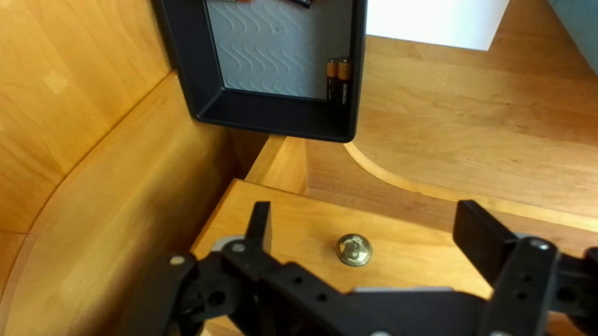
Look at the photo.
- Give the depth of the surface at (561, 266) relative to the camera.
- approximately 112 mm
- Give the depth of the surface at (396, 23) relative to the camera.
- approximately 290 mm
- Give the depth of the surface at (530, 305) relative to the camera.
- approximately 81 mm
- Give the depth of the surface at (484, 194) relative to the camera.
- approximately 405 mm
